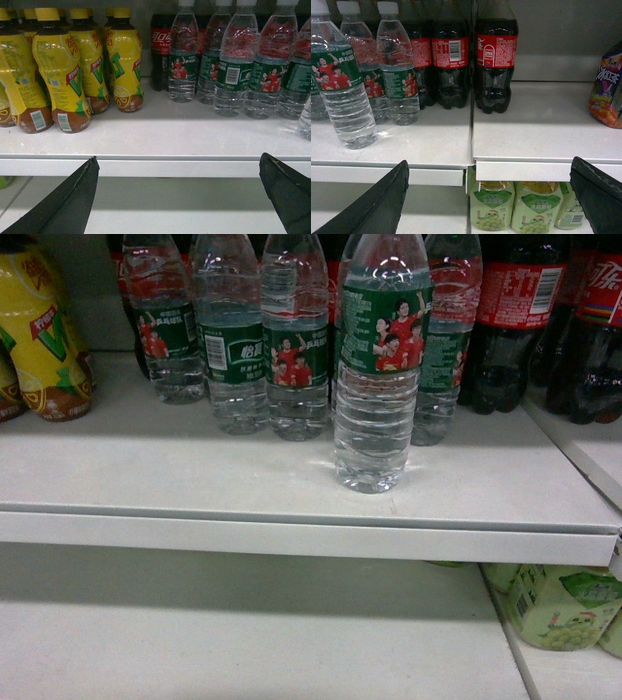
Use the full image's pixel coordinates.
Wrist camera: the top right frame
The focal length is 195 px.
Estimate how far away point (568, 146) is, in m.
0.334
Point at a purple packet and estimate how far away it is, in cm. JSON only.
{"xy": [608, 92], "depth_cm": 37.1}
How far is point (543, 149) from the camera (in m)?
0.326
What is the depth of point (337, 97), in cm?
28.1
